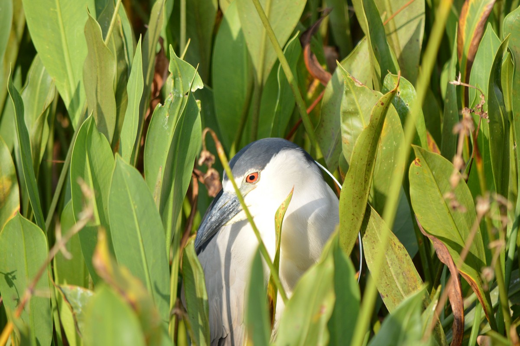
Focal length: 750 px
What is the length of the green leaf at 448,216 at its widest or tallest, whichever is longer, in mm? Just the number. 155
Determine the distance from the green leaf at 448,216 to the green stem at 249,217. Give it in mm. Just the number. 174
What's the z-distance of the green leaf at 448,216 from the camera, in mm? Just the number. 601
